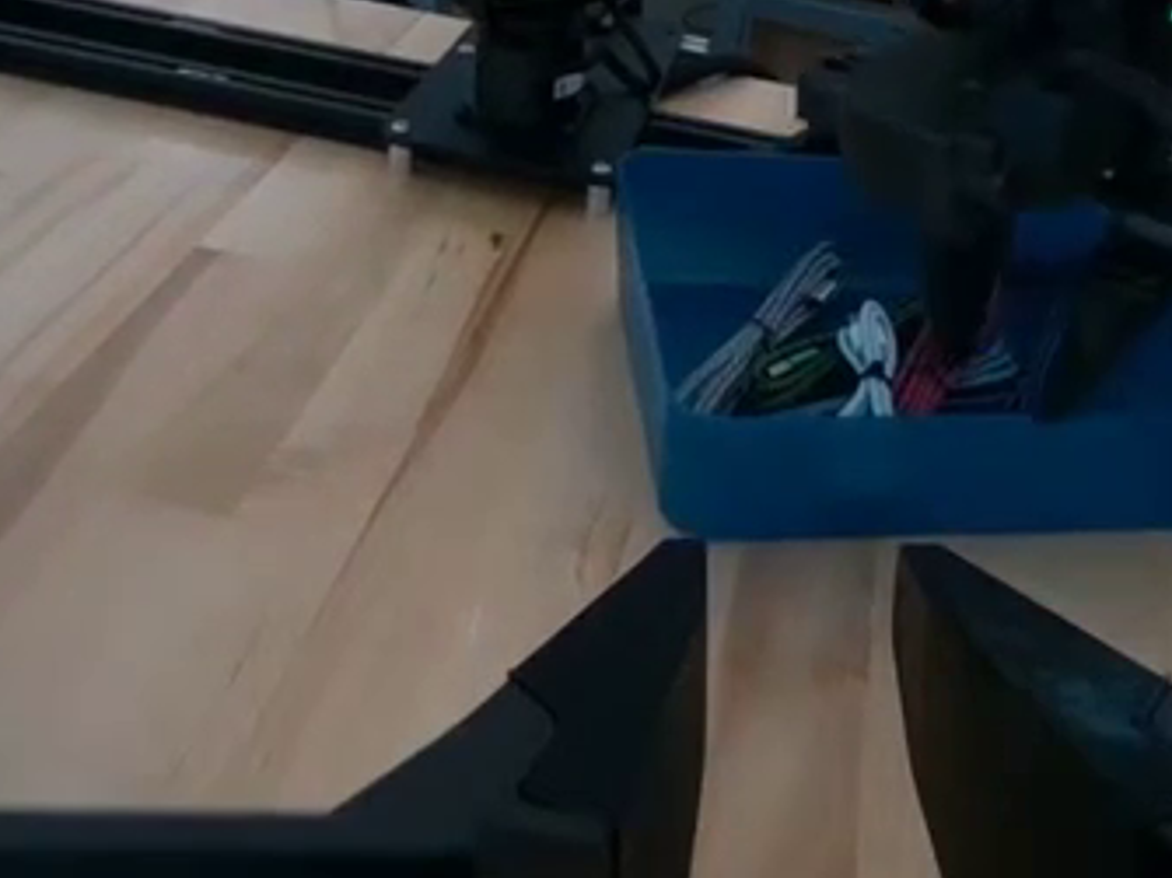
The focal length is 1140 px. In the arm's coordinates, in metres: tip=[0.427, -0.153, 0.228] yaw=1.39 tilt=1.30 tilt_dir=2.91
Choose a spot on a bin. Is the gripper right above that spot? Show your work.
Bin: at (981, 449)
Spot straight below the gripper: below the image
Offset right in the image ≈ 0.122 m
Offset up in the image ≈ 0.250 m
Image right, in the arm's axes = (cos(yaw), sin(yaw)) = (cos(1.39), sin(1.39)) = (0.180, 0.984)
Image up, in the arm's axes = (-sin(yaw), cos(yaw)) = (-0.984, 0.180)
Move = offset right × image right + offset up × image up = 0.122 × (0.180, 0.984) + 0.250 × (-0.984, 0.180) = (-0.224, 0.165) m
Goal = tip + move = (0.427, -0.153) + (-0.224, 0.165) = (0.203, 0.012) m
Distance to move = √((-0.224)² + 0.165²) = 0.278 m
Lined up (within 0.02 m)? 0.278 ≥ 0.02, so no
